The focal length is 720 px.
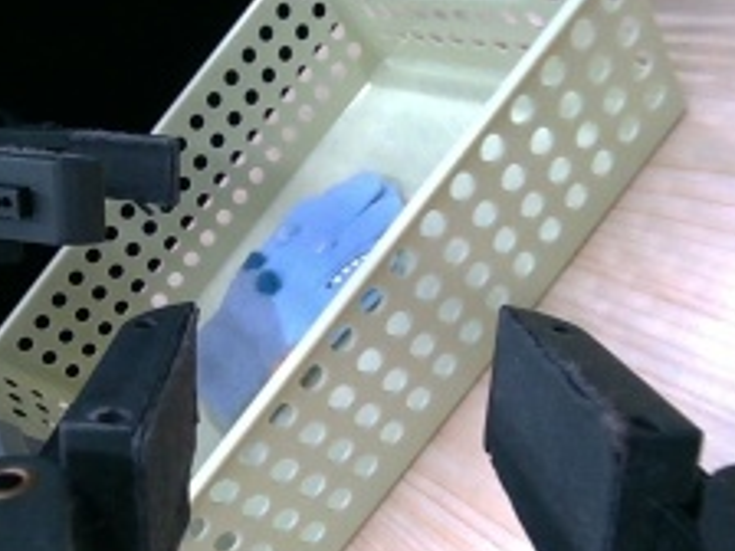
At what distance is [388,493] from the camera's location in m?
0.265

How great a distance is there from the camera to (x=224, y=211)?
0.403m

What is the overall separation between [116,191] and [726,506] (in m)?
0.225

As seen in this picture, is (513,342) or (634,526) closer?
(634,526)

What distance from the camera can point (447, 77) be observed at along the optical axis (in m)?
0.382

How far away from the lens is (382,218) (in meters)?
0.330

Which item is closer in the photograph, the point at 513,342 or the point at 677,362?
the point at 513,342

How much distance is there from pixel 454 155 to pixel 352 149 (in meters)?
0.190

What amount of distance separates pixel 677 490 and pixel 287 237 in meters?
0.284

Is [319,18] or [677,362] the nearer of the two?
[677,362]

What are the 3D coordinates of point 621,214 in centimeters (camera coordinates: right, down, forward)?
(9.1, -2.2, 27.6)

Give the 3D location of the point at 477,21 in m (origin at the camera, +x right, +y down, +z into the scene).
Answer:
(0.048, -0.113, 0.332)

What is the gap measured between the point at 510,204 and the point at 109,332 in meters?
0.243

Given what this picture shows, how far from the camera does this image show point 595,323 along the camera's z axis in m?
0.257

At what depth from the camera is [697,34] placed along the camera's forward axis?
30.3cm

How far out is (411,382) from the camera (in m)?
0.247

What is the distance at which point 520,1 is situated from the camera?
0.301 m

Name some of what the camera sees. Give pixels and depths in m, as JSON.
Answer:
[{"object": "basket", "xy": [497, 122], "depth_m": 0.226}]
